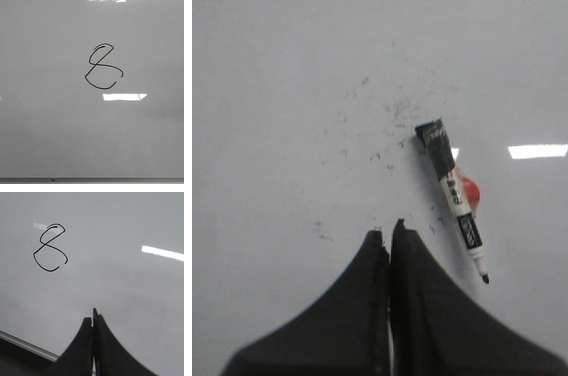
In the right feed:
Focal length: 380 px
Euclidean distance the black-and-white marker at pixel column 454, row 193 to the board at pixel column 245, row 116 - 19.1 cm
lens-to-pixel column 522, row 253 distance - 31.7 cm
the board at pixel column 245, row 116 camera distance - 33.9 cm
